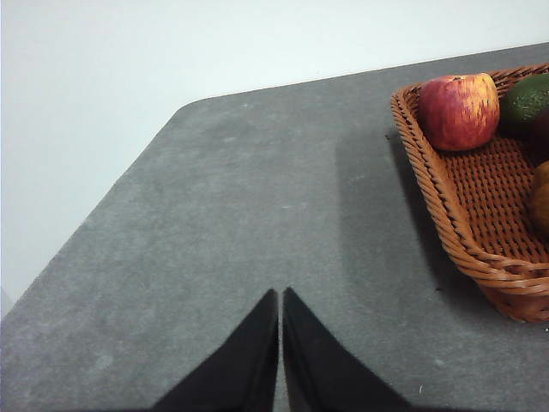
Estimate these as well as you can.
What's the distance to the spot at pixel 382,120 from the camera position?
=> Roughly 19.8 inches.
Let me check the distance from the spot at pixel 382,120 to the spot at pixel 165,177.
=> Roughly 11.2 inches.
Estimate the camera's range to the spot at pixel 284,68.
=> Roughly 27.3 inches.
closest to cam between the spot at pixel 184,98 and the spot at pixel 145,260?
=> The spot at pixel 145,260.
From the camera's point of view, is the spot at pixel 389,138 more than 30 inches away? Reply YES or NO.
=> NO.
Estimate the distance from the camera to the spot at pixel 165,177.
=> Roughly 19.1 inches.
